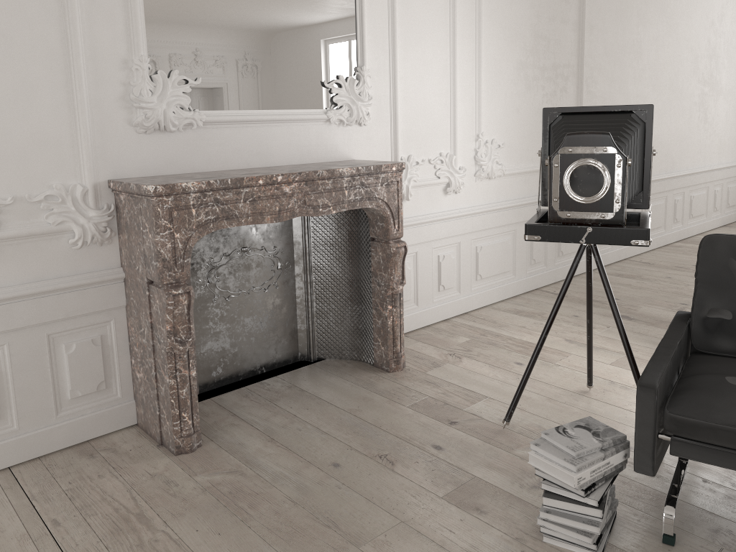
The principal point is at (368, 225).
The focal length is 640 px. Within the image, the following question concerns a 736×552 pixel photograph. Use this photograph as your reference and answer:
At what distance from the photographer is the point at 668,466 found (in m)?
2.69

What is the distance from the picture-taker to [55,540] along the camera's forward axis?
233cm

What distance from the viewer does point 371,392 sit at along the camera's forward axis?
3.51m

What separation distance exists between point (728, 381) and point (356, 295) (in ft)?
6.96

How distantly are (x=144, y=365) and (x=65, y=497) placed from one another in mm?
638

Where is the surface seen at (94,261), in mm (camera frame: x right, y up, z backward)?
(-1291, -170, -2999)

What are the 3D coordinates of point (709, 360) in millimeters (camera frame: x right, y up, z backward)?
(1380, -547, -2571)

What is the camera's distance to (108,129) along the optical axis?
9.78 ft

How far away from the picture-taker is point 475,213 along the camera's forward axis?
4818 millimetres

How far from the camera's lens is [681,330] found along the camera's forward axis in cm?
263

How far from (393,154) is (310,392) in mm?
1626

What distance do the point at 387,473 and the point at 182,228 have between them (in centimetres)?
137

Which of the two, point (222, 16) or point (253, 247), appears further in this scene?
point (253, 247)

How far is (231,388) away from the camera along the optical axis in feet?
11.9

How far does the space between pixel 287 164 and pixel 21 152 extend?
1.39 m

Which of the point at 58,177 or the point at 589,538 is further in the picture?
the point at 58,177

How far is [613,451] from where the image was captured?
7.22ft

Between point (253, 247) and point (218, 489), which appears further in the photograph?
point (253, 247)

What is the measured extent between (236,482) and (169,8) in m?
2.23

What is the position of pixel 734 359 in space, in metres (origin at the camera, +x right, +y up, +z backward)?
(1.49, -0.54, -2.57)

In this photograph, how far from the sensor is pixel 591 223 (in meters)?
2.72

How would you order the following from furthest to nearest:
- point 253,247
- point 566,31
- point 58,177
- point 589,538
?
1. point 566,31
2. point 253,247
3. point 58,177
4. point 589,538

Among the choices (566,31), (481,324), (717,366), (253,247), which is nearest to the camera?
(717,366)
